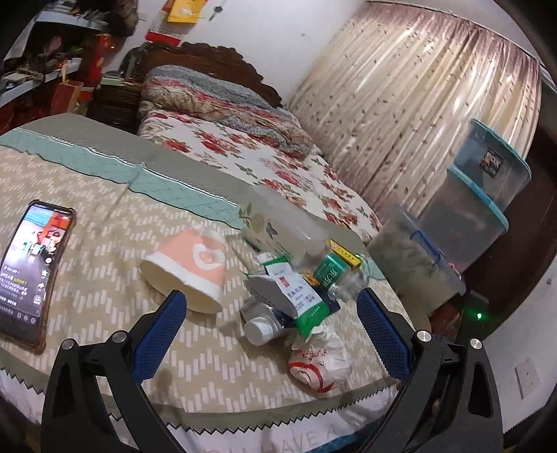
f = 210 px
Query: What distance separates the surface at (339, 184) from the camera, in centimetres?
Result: 162.1cm
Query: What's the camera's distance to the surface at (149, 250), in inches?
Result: 8.8in
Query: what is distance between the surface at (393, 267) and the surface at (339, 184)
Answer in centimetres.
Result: 102.1cm
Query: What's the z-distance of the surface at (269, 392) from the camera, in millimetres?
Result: 174mm
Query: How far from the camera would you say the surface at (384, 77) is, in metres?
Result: 1.322m
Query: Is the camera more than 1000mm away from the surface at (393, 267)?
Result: no
